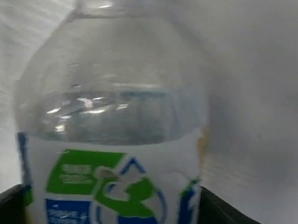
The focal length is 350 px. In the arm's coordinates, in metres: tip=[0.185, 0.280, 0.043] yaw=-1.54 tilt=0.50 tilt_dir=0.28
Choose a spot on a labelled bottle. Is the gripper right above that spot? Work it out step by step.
Labelled bottle: pixel (110, 116)
Going straight down, the gripper lands at: (109, 194)
Gap right in the picture ≈ 0.006 m
Gap up in the picture ≈ 0.043 m
Picture right, in the arm's axes = (cos(yaw), sin(yaw)) = (cos(-1.54), sin(-1.54)) = (0.031, -1.000)
Picture up, in the arm's axes = (-sin(yaw), cos(yaw)) = (1.000, 0.031)
Move = gap right × picture right + gap up × picture up = 0.006 × (0.031, -1.000) + 0.043 × (1.000, 0.031) = (0.043, -0.005) m
New position = tip + move = (0.185, 0.280) + (0.043, -0.005) = (0.228, 0.275) m
Distance to move = √(0.043² + (-0.005)²) = 0.043 m
Lined up (within 0.02 m)? 0.043 ≥ 0.02, so no
